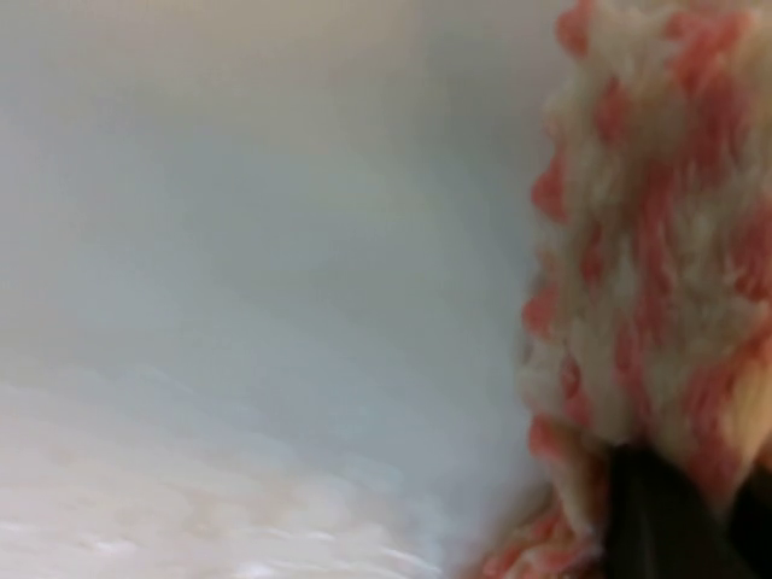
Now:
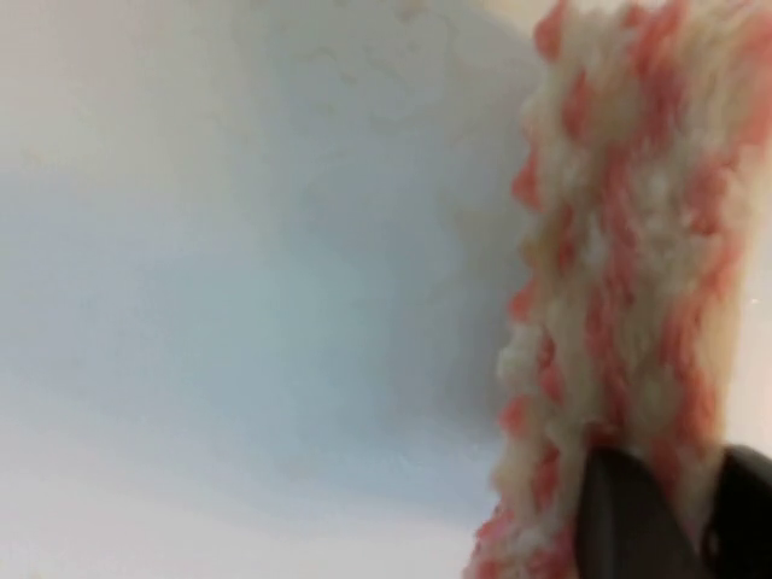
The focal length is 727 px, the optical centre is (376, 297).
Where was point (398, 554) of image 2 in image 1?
out of view
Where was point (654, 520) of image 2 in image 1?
on the gripper
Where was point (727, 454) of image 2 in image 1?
on the gripper
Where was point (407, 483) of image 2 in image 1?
out of view
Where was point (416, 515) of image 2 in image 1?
out of view
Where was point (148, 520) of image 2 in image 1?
out of view
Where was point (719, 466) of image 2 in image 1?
on the gripper
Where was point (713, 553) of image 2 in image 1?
on the gripper
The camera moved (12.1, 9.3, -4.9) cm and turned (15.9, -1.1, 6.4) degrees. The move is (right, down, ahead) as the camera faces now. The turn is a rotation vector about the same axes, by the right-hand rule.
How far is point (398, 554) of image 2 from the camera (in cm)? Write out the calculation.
Match in image 1: out of view, so can't triangulate
Depth ≈ 17.2 cm
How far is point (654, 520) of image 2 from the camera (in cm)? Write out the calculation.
Match in image 1: it moves with the camera, so can't triangulate
Depth ≈ 8.9 cm
